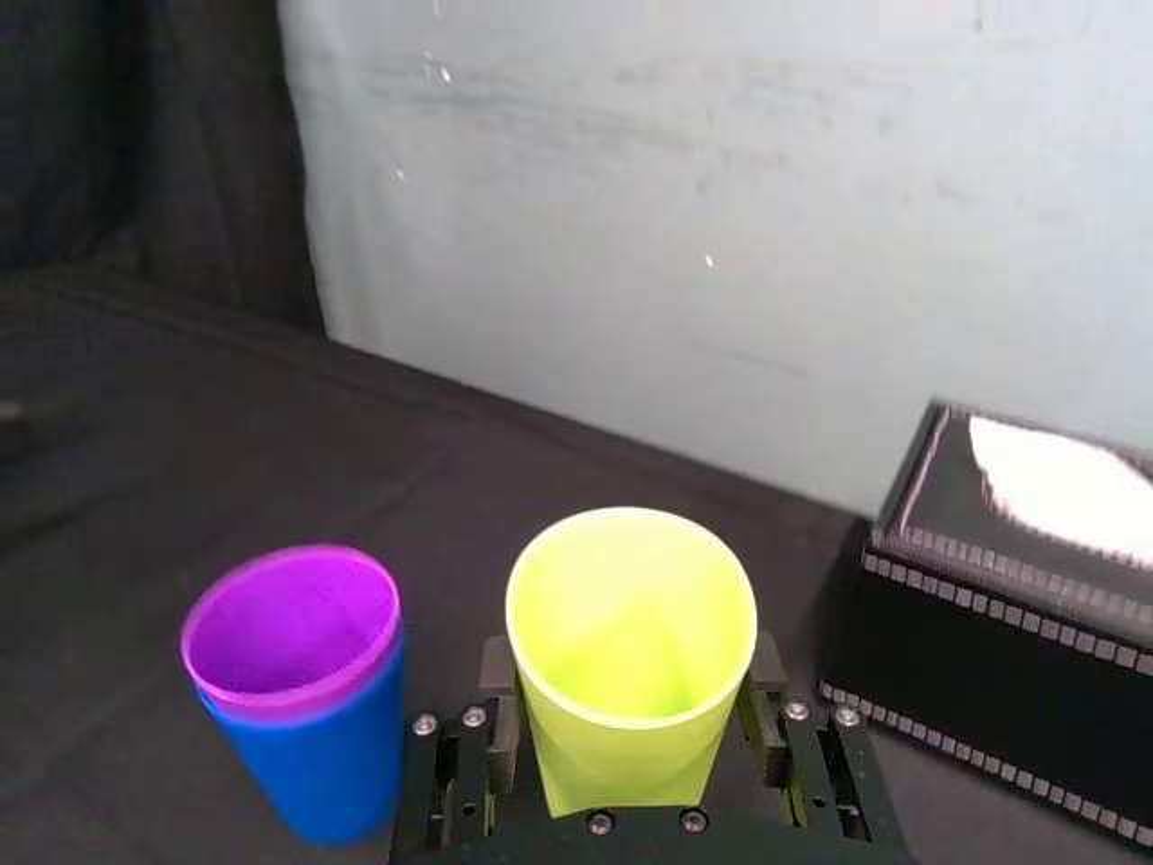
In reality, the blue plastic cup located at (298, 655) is 6 cm wide.
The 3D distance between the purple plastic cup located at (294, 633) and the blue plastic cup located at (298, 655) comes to 1 cm.
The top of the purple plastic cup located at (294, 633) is 10 cm above the work surface.
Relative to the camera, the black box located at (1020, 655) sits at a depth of 24 cm.
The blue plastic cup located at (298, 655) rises 9 cm from the work surface.
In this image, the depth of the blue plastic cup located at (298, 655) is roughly 25 cm.
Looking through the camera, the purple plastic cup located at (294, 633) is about 25 cm away.
